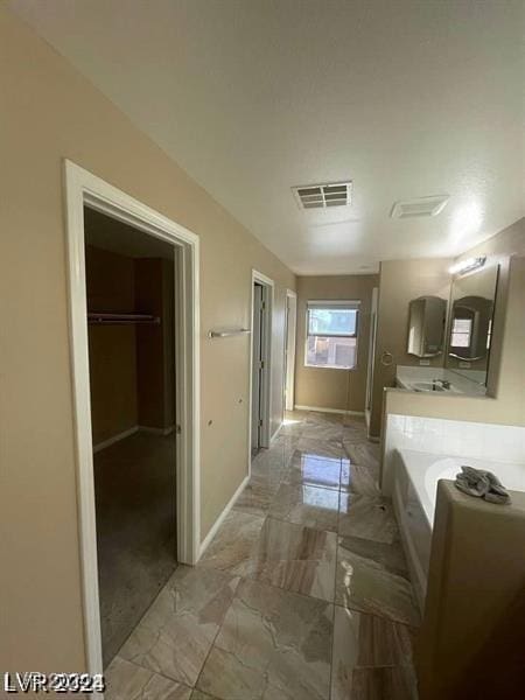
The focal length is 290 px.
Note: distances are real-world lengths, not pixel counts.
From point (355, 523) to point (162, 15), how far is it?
2.99m

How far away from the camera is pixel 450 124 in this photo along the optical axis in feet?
3.88

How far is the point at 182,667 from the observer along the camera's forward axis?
1.36 meters

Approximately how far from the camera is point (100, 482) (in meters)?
2.84

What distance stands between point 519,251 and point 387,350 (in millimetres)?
1986

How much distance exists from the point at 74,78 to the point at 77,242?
0.53m

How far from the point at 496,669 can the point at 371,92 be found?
6.82ft

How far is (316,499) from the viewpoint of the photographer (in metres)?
2.68

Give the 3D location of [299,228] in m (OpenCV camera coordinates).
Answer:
(0.32, -1.07, 2.55)

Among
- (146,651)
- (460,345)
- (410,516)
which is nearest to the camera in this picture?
(146,651)

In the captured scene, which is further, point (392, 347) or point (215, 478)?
point (392, 347)

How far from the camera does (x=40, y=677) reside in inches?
38.1

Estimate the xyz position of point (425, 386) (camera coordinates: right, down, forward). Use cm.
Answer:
(193, 44, 346)

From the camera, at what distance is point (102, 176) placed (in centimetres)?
109

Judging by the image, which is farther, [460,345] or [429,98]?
[460,345]

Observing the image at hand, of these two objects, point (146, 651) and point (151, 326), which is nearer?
point (146, 651)

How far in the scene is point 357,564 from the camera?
1970mm

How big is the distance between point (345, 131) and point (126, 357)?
3704 millimetres

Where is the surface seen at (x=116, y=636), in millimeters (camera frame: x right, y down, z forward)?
(-747, 1462, 1488)

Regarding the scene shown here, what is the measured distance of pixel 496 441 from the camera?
2.38 metres

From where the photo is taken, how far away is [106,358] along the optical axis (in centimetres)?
367

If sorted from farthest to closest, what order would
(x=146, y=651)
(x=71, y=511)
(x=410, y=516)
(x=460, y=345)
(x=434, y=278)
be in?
(x=434, y=278)
(x=460, y=345)
(x=410, y=516)
(x=146, y=651)
(x=71, y=511)

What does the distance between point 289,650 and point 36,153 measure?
7.51ft
